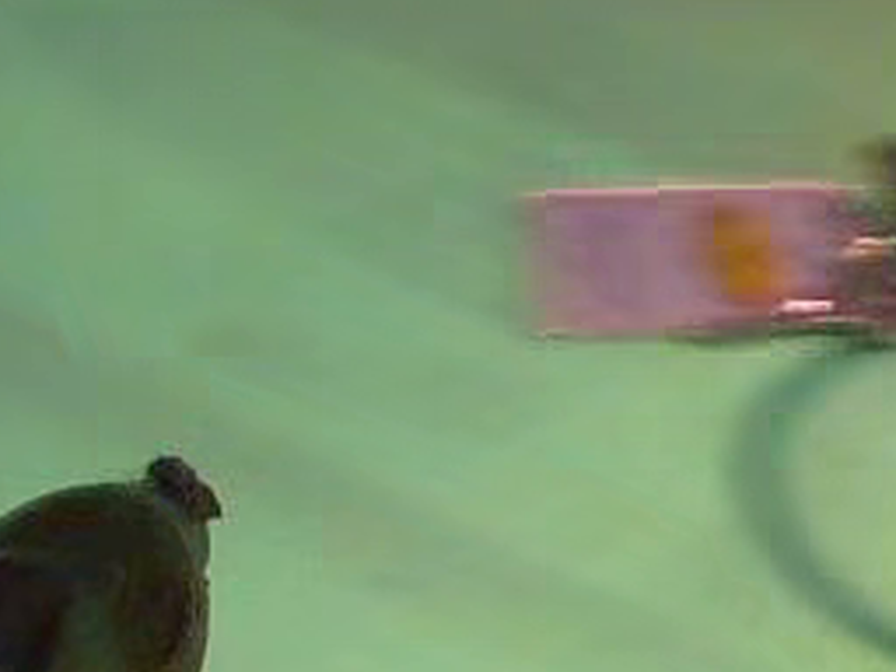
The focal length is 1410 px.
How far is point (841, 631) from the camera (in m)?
0.270
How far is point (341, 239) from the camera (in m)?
0.336
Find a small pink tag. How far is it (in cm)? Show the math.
Position in the image: (642, 257)
Endpoints: (535, 264), (843, 255)
Span in pixels = sqrt((843 - 535)^2 + (264 - 255)^2) = 308 px
Actual span: about 7.7 cm
Distance = focal length * actual span / span in pixels = 1410 * 7.7 / 308 = 35.2 cm
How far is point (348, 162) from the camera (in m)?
0.358
